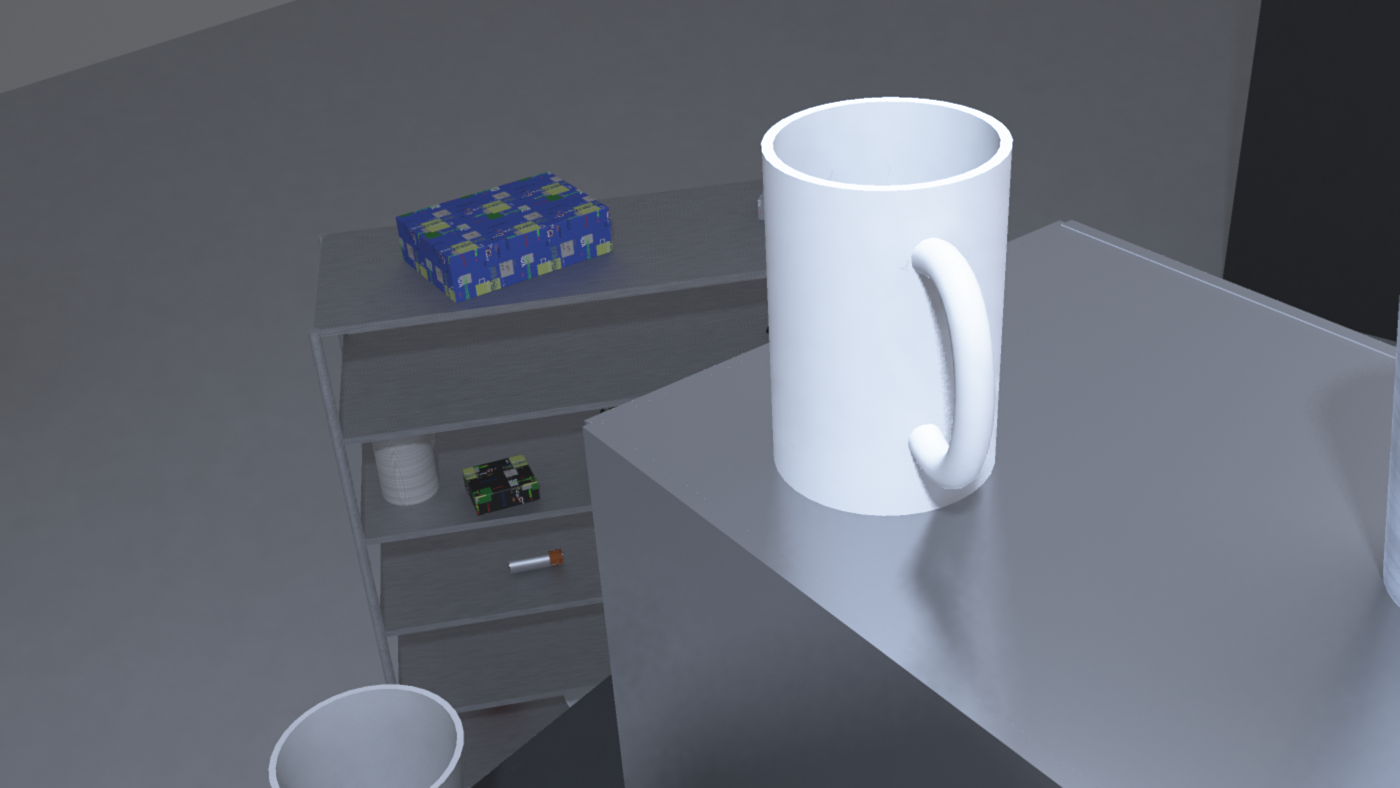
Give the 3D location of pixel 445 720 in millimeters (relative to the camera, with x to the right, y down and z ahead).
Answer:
(-116, 149, 673)

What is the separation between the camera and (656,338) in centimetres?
186.8

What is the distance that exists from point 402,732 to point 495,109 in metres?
3.811

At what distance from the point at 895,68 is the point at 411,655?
2.935 metres

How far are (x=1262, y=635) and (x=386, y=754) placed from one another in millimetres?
453

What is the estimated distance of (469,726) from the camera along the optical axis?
2111mm

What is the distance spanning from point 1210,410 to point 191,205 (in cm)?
373.8

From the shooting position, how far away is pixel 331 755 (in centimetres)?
68.6

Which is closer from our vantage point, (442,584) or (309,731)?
(309,731)

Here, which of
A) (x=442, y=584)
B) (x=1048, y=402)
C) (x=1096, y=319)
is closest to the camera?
(x=1048, y=402)

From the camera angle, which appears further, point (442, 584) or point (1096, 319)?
point (442, 584)

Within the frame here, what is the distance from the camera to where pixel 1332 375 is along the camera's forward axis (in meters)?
0.470

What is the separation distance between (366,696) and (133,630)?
1.849m

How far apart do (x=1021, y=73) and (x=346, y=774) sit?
13.055ft

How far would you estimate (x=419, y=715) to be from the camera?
2.250 ft

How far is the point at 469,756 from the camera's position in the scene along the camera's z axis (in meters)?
2.060

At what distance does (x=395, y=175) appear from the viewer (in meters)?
3.946

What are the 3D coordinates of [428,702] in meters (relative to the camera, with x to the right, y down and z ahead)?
(-0.125, 0.142, 0.679)

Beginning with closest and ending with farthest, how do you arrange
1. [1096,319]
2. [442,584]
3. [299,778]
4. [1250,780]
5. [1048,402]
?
[1250,780], [1048,402], [1096,319], [299,778], [442,584]

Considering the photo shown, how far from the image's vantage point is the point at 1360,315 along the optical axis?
291.8cm

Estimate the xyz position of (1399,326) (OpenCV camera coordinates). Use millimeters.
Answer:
(165, -16, 347)

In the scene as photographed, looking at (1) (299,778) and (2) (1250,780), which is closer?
(2) (1250,780)

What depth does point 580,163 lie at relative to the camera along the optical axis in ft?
12.935
